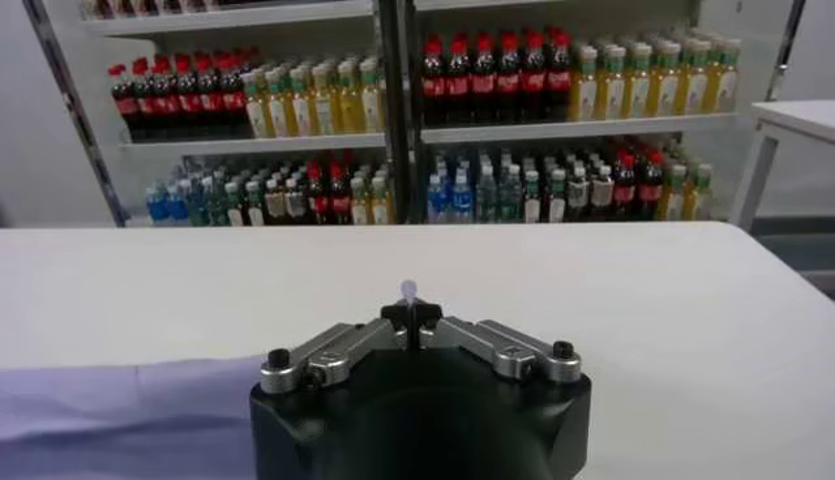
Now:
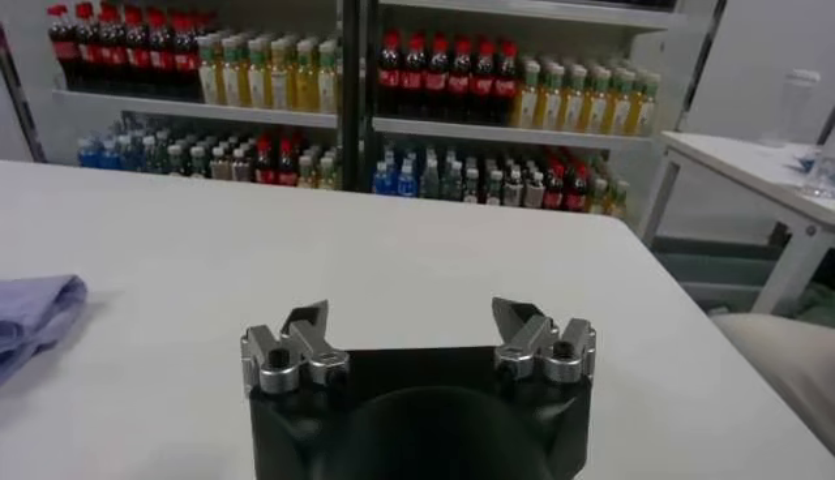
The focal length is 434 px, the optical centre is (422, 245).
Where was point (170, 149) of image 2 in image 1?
[227, 186]
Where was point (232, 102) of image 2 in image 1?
[281, 133]
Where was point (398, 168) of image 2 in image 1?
[452, 180]
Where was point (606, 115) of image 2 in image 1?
[678, 93]
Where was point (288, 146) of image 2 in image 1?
[339, 170]
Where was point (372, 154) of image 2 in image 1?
[424, 168]
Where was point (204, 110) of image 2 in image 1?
[255, 144]
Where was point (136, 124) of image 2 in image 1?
[195, 166]
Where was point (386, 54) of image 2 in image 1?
[429, 62]
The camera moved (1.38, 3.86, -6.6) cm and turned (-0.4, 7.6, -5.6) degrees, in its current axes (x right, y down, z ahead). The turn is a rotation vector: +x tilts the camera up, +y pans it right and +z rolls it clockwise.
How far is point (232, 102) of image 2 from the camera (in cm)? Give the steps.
Match in image 1: (281, 133)
Lens distortion: small
Corrected for the turn = (281, 133) rotated by (0.4, -7.6, 5.6) degrees = (227, 107)
Disparity in x = 227 - 232 = -5 px, too small to triangulate
Estimated depth ≈ 133.0 cm
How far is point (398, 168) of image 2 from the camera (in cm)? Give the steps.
Match in image 1: (452, 180)
Lens distortion: small
Corrected for the turn = (452, 180) rotated by (0.4, -7.6, 5.6) degrees = (401, 177)
Disparity in y = 177 - 168 = 9 px, too small to triangulate
Estimated depth ≈ 149.0 cm
